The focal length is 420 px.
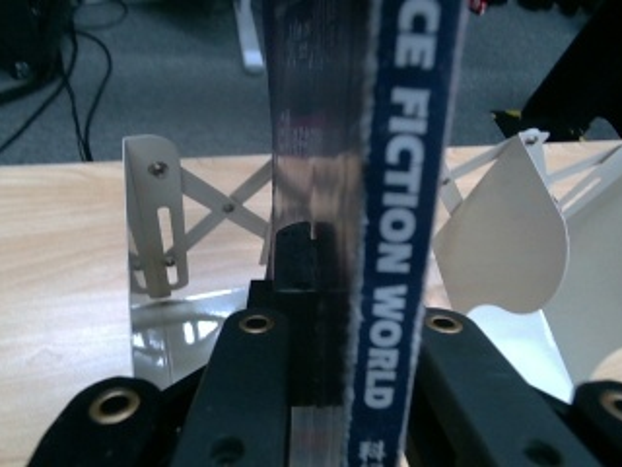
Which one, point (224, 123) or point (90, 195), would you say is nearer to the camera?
point (90, 195)

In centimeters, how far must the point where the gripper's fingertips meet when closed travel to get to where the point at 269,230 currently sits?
17.5

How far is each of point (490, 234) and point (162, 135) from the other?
1132 millimetres

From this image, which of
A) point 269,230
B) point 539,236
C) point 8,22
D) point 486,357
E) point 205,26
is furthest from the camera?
point 205,26

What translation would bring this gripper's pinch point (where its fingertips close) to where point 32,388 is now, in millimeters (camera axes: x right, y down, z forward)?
(-189, 96, 154)

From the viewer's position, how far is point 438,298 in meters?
0.372

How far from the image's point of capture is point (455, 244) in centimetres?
34.1

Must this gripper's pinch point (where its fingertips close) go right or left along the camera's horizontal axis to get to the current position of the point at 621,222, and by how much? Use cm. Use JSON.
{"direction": "right", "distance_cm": 22.4}

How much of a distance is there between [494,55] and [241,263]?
74.18 inches

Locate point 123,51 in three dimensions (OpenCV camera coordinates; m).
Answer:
(-0.641, -0.620, 1.395)

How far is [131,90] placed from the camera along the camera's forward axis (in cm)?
130.3

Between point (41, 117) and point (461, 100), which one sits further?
point (461, 100)

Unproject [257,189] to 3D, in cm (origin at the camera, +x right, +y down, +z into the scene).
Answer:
(-3.2, -2.6, 25.2)

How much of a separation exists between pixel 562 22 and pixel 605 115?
3.411 feet

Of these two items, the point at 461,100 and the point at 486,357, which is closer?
the point at 486,357

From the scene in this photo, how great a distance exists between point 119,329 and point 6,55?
1.315 meters

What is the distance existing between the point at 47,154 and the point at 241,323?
4.190ft

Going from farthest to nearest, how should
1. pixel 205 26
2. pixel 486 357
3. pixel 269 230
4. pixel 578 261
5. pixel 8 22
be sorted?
pixel 205 26
pixel 8 22
pixel 578 261
pixel 269 230
pixel 486 357

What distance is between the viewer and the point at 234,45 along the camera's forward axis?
152.5 cm

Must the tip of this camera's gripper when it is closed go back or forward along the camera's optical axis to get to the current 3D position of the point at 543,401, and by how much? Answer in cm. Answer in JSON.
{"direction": "back", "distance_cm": 5.5}

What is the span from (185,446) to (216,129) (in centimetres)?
131.4

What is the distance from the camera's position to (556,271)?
241 millimetres

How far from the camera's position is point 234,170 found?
0.400 m

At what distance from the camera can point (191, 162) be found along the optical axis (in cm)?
39.6

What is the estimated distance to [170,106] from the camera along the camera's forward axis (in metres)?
1.299

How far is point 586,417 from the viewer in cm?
6.0

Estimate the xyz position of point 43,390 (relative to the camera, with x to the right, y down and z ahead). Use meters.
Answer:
(-0.179, 0.105, 0.269)
